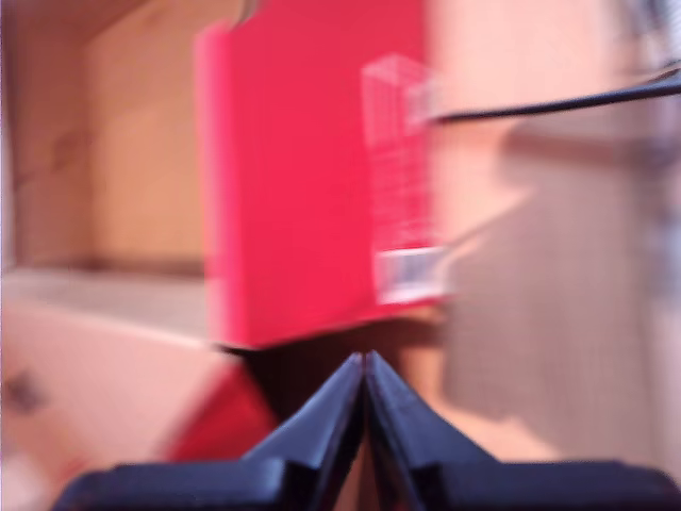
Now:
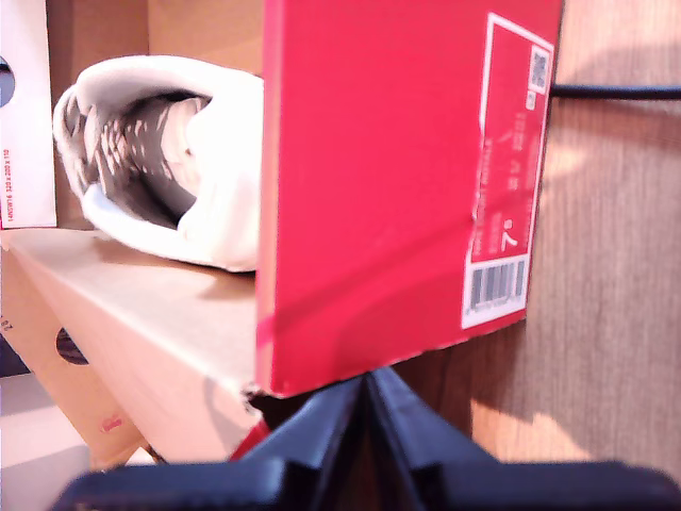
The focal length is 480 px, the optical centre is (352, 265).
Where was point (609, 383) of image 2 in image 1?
[512, 346]
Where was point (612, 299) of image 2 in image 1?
[508, 277]
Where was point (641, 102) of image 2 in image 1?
[514, 120]
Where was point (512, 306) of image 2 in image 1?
[431, 289]
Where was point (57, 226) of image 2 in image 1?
[14, 265]
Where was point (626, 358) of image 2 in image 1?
[523, 323]
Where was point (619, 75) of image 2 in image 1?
[496, 99]
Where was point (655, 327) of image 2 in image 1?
[542, 294]
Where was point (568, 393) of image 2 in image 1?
[483, 360]
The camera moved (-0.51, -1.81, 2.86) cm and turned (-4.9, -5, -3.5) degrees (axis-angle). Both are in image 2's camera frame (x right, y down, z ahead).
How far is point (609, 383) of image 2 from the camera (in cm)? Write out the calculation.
Same point in image 1: (512, 346)
Lens distortion: small
With the camera's turn undone = (512, 346) rotated by (4.9, 5, 3.5) degrees = (554, 317)
Disparity in y = 317 - 383 = -66 px
Pixels from centre = 317 - 265 = 52 px
Depth = (focal length * move down - pixels from centre * move ahead) / disparity = (480 * (-1.81) - 52 * 2.86) / (-66) = (-868.8 - 148.72) / (-66) = -1017.52 / (-66) = 15.4 cm
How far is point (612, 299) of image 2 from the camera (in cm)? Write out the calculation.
Same point in image 1: (508, 277)
Lens distortion: small
With the camera's turn undone = (508, 277) rotated by (4.9, 5, 3.5) degrees = (556, 247)
Disparity in x = 556 - 612 = -56 px
Pixels from centre = 556 - 352 = 204 px
Depth = (focal length * move right - pixels from centre * move ahead) / disparity = (480 * (-0.51) - 204 * 2.86) / (-56) = (-244.8 - 583.44) / (-56) = -828.24 / (-56) = 14.8 cm
